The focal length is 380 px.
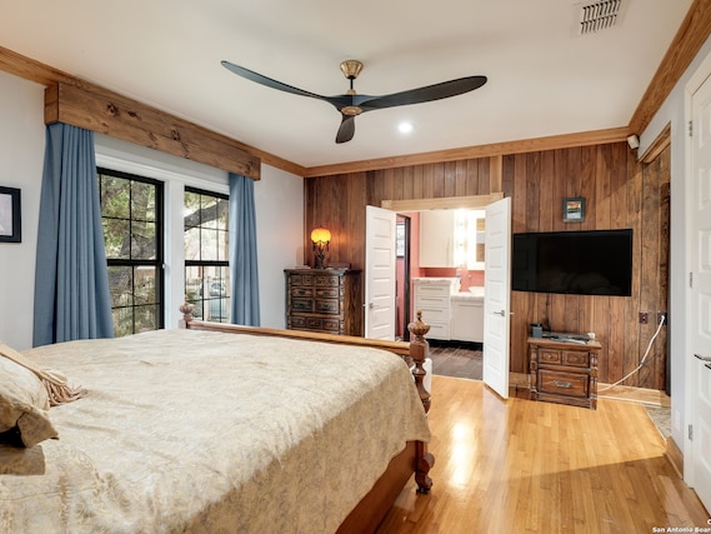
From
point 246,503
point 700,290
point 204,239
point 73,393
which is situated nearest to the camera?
point 246,503

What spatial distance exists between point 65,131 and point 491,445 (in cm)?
387

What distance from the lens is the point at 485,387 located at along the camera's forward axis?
4240mm

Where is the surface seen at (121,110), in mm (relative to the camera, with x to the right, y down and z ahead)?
(-1886, -1261, 3115)

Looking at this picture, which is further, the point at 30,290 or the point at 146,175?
the point at 146,175

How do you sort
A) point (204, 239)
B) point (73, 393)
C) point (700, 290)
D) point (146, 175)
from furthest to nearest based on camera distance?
1. point (204, 239)
2. point (146, 175)
3. point (700, 290)
4. point (73, 393)

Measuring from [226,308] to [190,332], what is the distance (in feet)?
5.73

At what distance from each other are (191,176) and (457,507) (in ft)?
11.9

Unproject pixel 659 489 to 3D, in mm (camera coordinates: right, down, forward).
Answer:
(1838, 1346, 2292)

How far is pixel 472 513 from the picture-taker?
2092 millimetres

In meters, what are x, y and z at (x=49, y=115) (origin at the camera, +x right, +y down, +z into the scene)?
(-2.15, -1.06, 2.72)

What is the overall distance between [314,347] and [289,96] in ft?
6.78

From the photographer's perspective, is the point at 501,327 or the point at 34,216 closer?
the point at 34,216

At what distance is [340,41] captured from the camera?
2371 mm

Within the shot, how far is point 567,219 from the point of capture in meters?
4.05

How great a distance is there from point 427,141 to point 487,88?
1333 mm

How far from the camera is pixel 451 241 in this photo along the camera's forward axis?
685cm

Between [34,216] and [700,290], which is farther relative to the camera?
[34,216]

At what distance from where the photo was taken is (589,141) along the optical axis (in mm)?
3917

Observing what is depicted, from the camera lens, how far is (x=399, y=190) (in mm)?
4986

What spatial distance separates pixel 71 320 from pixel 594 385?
4449 mm

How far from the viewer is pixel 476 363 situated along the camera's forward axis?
538 cm

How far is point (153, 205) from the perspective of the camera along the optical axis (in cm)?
369
